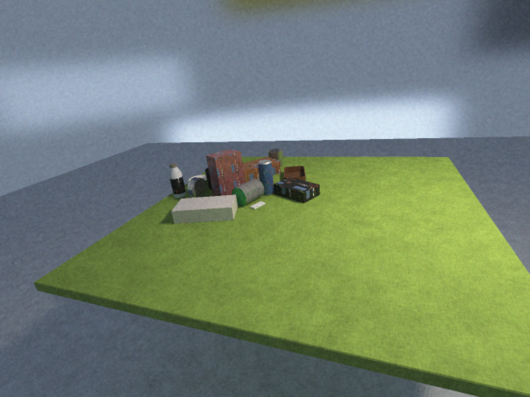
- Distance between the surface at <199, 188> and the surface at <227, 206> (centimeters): 25.0
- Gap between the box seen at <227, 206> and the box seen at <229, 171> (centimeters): 4.3
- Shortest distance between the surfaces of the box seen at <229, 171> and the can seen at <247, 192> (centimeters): 2.0
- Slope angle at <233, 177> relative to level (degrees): 90
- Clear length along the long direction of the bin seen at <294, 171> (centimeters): 14.9
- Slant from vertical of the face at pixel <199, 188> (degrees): 0
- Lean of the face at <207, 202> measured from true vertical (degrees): 90
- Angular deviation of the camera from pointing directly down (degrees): 67
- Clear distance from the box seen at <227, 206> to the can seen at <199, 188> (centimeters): 7.3
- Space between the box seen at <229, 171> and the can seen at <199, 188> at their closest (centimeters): 4.7
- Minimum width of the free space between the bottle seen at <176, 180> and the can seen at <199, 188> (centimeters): 5.8
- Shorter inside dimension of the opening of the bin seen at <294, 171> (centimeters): 8.6
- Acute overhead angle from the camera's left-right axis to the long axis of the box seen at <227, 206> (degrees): 3
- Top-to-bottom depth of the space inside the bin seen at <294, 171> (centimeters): 2.7
